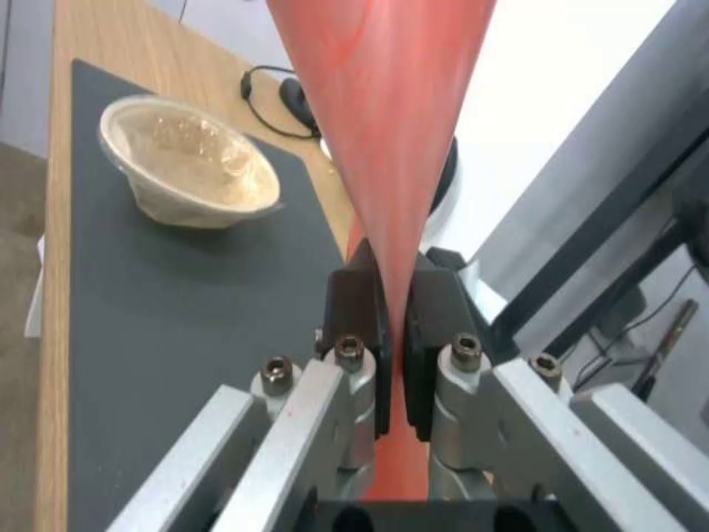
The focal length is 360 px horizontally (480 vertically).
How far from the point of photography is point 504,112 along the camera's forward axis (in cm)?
73.5

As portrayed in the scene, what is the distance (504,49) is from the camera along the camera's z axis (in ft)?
2.45

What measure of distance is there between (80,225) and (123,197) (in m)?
0.06

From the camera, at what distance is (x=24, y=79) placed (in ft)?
3.90

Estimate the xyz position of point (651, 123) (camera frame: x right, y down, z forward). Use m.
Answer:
(0.590, -0.211, 0.708)

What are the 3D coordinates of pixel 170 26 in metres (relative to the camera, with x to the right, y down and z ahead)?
(-0.378, -0.365, 0.725)

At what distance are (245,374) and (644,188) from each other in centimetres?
72.4

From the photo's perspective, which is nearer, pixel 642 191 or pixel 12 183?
pixel 642 191

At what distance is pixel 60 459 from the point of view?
25.9 cm

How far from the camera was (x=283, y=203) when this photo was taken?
627 mm

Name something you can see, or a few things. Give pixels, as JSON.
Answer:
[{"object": "cup wall", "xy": [388, 111]}]

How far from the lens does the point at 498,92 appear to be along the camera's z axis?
2.458 ft

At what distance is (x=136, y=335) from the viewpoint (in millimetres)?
340

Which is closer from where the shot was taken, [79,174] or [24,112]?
[79,174]

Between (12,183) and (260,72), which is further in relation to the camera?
(12,183)

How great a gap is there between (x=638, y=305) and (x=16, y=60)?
7.573 feet

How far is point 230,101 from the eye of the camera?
0.71 metres

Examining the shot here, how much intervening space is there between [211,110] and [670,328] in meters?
2.51
